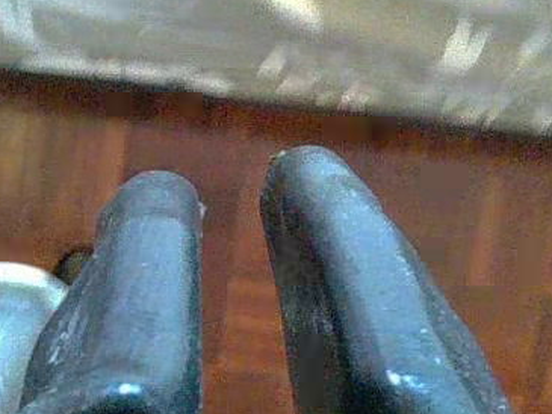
**From where this photo was taken, how far away is pixel (487, 301)?
A. 77cm B. 37cm**
A.

**From where this photo was taken, how far away is pixel (8, 180)?
A. 92cm B. 134cm C. 64cm D. 194cm**
C.

**From where this photo was taken, how far away is pixel (148, 151)?
A. 66cm B. 42cm C. 104cm**
A.

**From where this photo was taken, how far away is pixel (380, 259)?
A. 7cm B. 11cm**
A.

**From where this photo was taken, how far away is pixel (156, 305)?
A. 3cm B. 6cm**
B.

**From where this photo was taken, how far away is pixel (49, 352)?
A. 6cm B. 13cm**
A.

